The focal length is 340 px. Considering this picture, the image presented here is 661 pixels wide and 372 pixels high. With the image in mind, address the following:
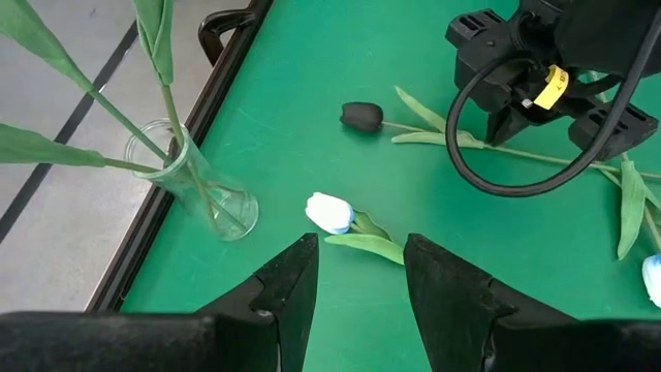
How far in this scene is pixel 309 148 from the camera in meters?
0.394

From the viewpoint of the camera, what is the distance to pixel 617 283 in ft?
0.993

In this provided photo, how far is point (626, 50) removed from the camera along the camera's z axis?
170mm

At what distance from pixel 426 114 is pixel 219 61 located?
0.916 ft

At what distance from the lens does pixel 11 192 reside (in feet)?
5.176

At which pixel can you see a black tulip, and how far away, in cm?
(362, 117), 37.5 cm

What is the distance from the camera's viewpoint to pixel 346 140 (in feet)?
1.293

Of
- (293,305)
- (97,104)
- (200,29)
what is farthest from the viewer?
(97,104)

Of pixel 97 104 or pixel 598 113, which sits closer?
pixel 598 113

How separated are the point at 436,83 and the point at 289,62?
195 mm

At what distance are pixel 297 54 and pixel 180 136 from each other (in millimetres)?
278

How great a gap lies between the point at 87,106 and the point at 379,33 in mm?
1910

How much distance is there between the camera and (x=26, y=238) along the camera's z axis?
146.8cm

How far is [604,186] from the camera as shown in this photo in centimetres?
34.0

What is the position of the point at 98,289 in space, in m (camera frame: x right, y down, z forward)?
(-0.236, 0.101, 0.332)

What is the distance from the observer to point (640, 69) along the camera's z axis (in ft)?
0.547

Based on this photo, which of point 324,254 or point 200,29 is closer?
point 324,254

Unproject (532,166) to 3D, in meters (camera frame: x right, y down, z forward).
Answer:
(0.213, -0.024, 0.356)
